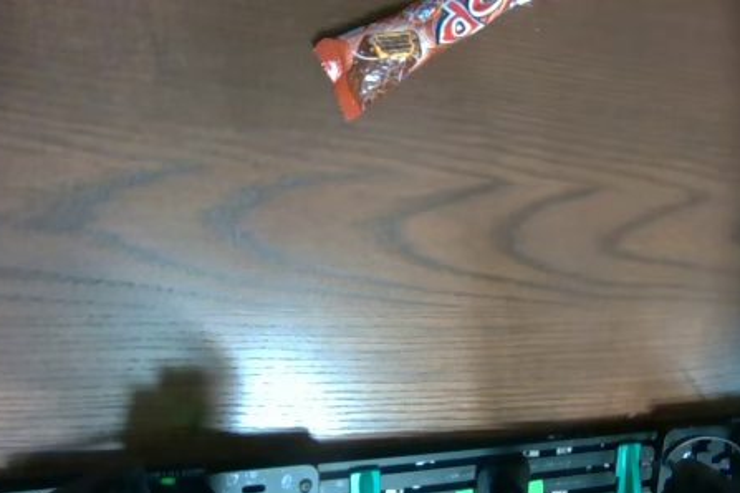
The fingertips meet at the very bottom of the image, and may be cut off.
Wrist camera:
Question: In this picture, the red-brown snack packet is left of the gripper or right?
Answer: left

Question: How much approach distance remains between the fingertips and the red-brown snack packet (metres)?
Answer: 0.311

